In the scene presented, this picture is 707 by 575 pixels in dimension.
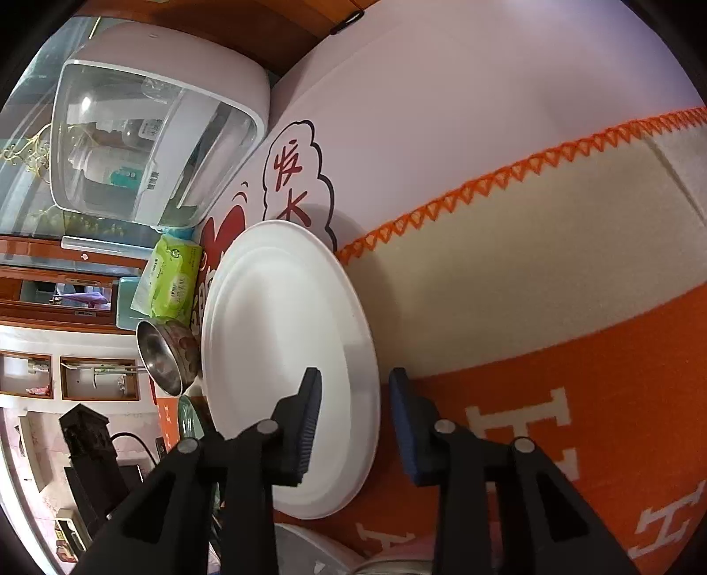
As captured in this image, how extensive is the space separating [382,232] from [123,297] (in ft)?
1.593

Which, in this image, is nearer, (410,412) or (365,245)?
(410,412)

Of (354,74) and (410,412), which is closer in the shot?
(410,412)

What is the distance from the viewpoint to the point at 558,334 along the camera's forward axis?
8.3 cm

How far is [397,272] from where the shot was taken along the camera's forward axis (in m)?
0.134

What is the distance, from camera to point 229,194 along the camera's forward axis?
296 millimetres

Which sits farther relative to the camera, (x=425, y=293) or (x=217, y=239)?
(x=217, y=239)

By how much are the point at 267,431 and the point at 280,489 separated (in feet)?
0.455

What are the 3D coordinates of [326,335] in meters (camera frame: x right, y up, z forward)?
(-0.017, -0.018, 0.162)

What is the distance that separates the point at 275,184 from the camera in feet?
0.729

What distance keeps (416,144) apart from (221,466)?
0.172 metres

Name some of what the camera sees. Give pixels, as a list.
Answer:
- clear-lidded box [146,142]

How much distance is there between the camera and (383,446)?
131mm

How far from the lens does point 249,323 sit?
22.6 centimetres

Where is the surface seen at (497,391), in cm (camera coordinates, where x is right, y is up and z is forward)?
(6.0, -3.6, 9.7)

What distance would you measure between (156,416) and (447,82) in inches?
82.89

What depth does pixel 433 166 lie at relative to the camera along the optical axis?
124 mm

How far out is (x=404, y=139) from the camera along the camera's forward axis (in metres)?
0.136
